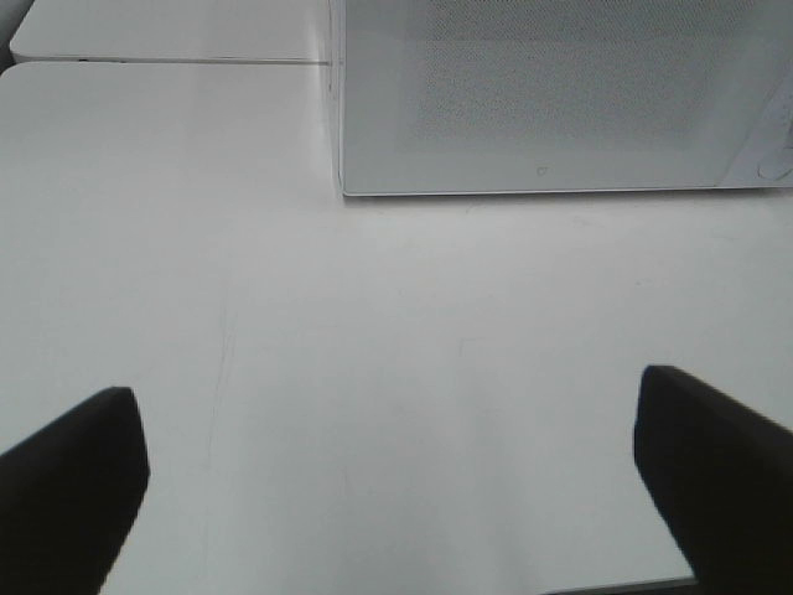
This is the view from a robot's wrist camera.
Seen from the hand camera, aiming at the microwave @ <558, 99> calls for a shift up.
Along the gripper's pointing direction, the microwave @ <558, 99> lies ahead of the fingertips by forty centimetres.
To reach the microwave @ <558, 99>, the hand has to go right.
